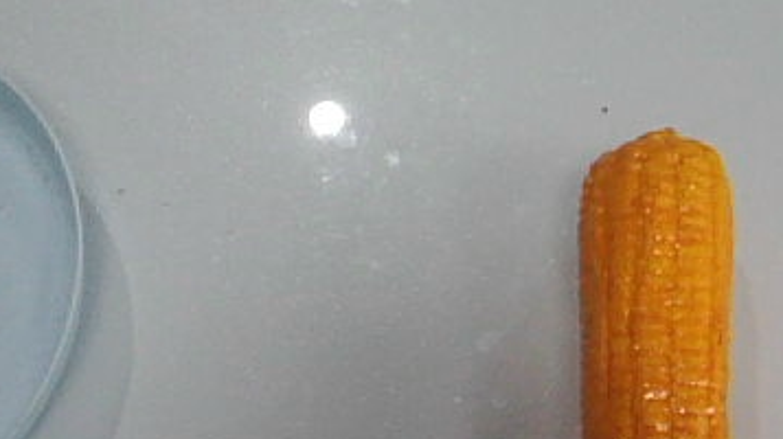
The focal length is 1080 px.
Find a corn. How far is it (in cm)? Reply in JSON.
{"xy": [654, 222], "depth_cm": 29.4}
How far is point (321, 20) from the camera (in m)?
0.375
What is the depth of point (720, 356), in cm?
29.0
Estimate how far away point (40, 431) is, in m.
0.338
